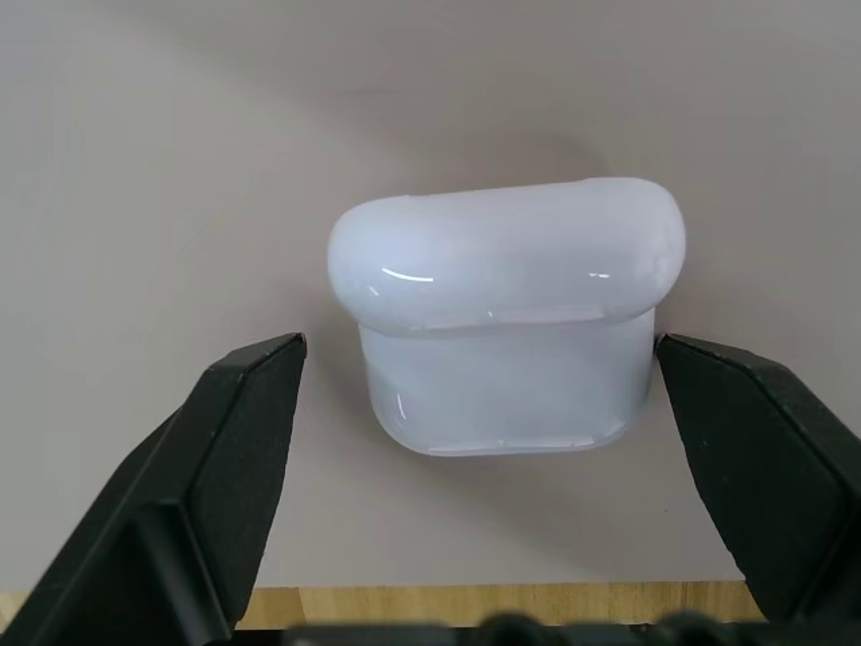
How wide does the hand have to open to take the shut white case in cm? 4.8 cm
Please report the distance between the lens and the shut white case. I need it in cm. 7.3 cm
